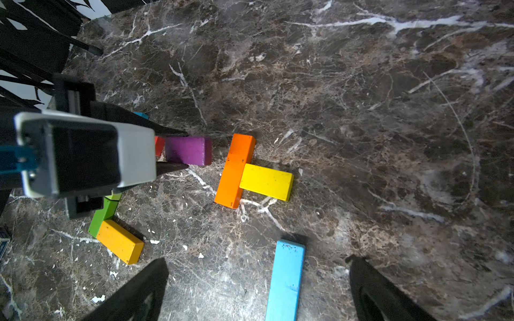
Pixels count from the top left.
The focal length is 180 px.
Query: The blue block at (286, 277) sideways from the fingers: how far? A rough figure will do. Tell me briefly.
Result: 0.03 m right.
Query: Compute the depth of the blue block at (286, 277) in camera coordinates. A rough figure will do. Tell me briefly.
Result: 0.18 m from the camera.
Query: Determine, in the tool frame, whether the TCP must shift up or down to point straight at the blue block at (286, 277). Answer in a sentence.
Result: Shift down.
